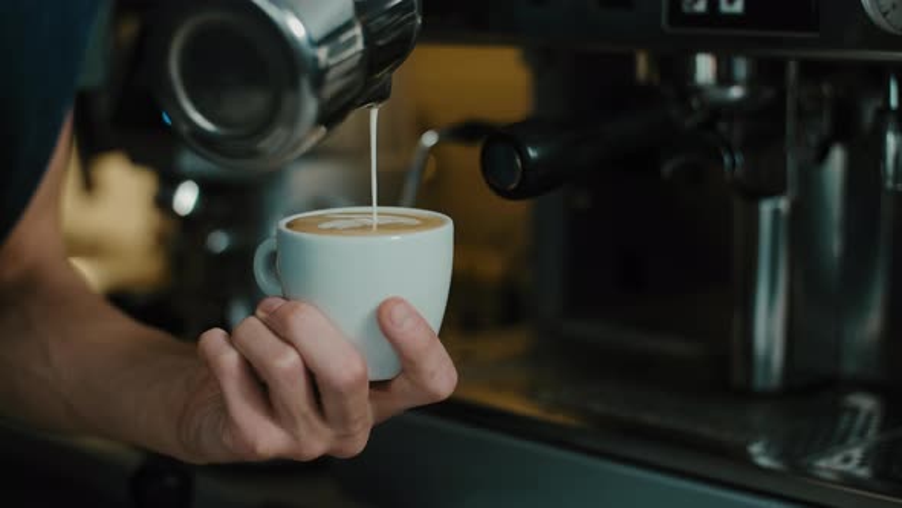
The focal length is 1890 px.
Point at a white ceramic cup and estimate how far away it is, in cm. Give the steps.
Position in the image: (361, 277)
Opposite edges: (254, 267), (450, 286)
Span in the image = sqrt((450 - 254)**2 + (286 - 267)**2) = 197 px
Actual span ~ 9.7 cm
Depth = focal length * actual span / span in the image = 1890 * 9.7 / 197 = 93.1 cm
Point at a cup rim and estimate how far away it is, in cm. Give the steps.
Position in the image: (367, 210)
Opposite edges: (279, 225), (453, 221)
Span in the image = sqrt((453 - 279)**2 + (225 - 221)**2) = 174 px
Actual span ~ 8.8 cm
Depth = focal length * actual span / span in the image = 1890 * 8.8 / 174 = 95.6 cm
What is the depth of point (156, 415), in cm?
111.4
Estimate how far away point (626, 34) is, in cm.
112.6
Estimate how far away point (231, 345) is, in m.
0.940
